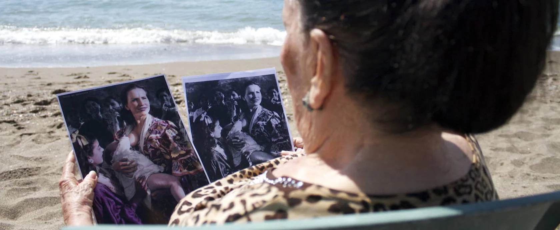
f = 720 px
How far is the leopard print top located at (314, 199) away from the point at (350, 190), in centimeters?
5 cm.

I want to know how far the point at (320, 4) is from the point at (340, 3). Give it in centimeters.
3 cm.

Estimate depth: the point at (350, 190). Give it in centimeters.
93 cm.

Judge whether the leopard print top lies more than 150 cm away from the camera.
No.

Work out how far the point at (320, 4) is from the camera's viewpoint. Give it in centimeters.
92 cm.

